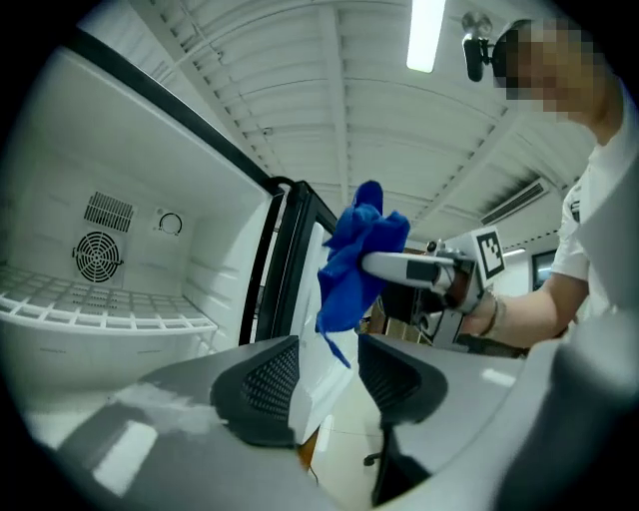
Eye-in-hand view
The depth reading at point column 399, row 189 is 2.35 meters.
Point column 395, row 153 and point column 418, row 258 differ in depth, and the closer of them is point column 418, row 258.
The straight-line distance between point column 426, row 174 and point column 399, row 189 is 0.55 meters.
